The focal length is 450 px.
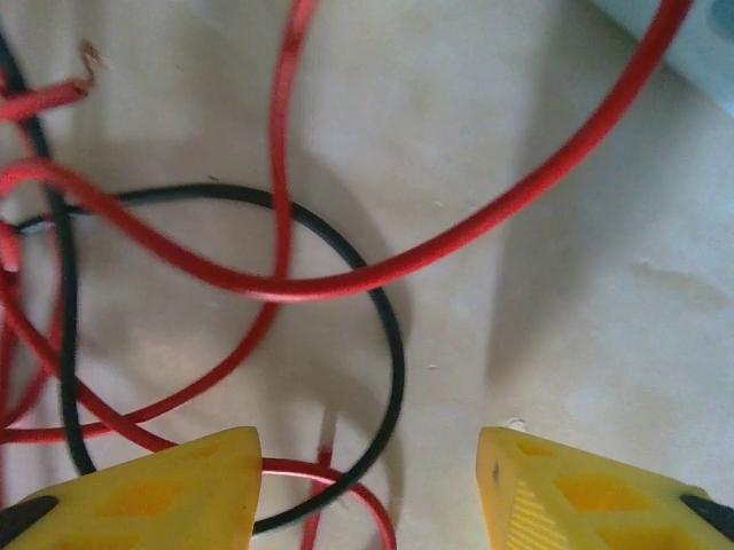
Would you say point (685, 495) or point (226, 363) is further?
point (226, 363)

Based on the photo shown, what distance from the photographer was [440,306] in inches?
3.81

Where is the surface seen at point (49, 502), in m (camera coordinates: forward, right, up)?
(0.062, -0.044, -0.031)

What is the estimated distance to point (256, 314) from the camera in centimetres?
9.9

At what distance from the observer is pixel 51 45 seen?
0.096m

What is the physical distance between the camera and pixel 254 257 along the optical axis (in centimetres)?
9.8

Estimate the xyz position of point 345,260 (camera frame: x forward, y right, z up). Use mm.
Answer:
(96, -5, 4)

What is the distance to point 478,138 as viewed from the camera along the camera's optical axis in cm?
9.3

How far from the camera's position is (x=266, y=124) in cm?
9.5

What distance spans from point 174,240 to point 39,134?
1.24 inches

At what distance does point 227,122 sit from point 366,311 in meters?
0.050

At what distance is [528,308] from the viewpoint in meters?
0.096

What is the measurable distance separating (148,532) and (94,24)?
0.100 meters

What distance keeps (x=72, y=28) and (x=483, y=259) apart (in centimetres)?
10.1

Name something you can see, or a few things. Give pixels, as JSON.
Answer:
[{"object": "red cable", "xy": [459, 235]}, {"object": "black cable", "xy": [396, 332]}]

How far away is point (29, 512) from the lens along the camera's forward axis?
60 mm

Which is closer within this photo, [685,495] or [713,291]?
[685,495]
